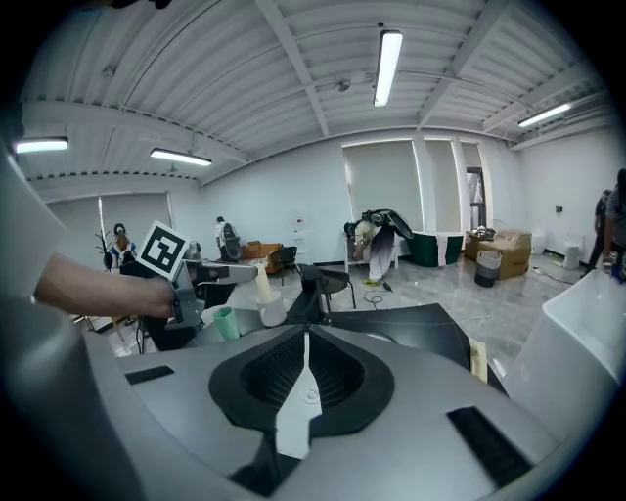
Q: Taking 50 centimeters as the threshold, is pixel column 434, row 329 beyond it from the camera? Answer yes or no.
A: no
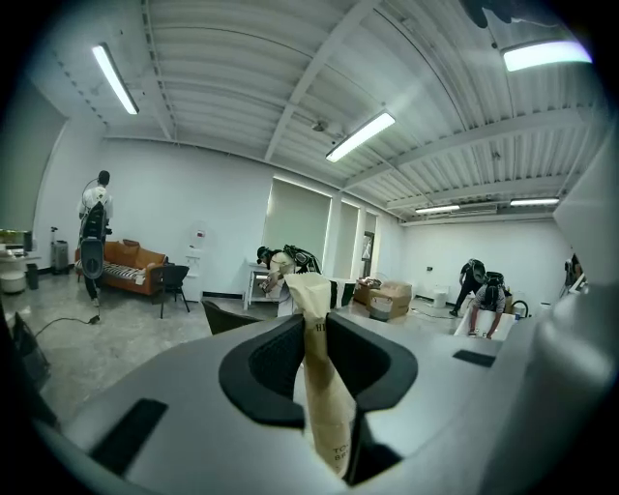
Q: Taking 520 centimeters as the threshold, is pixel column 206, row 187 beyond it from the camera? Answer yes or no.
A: no
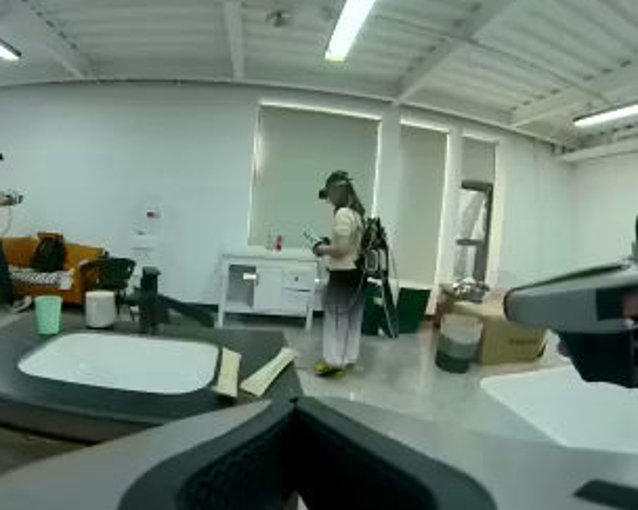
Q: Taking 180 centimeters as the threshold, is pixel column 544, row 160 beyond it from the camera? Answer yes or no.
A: yes
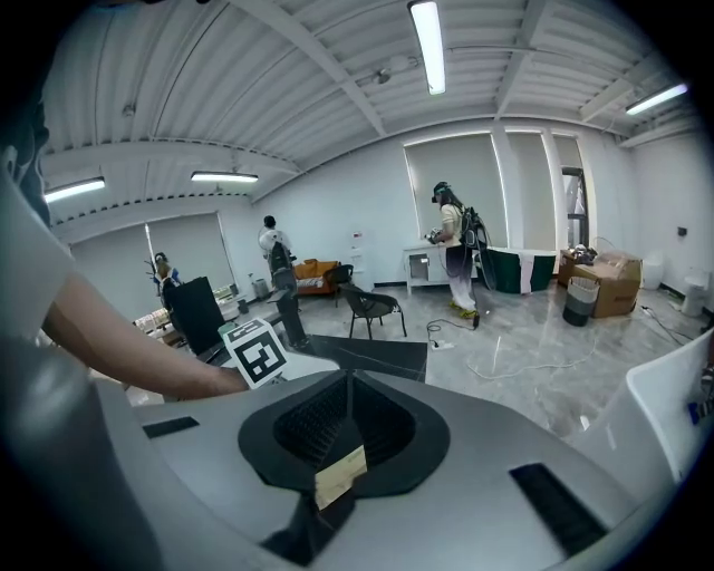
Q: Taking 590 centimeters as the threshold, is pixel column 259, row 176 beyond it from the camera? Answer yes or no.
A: no
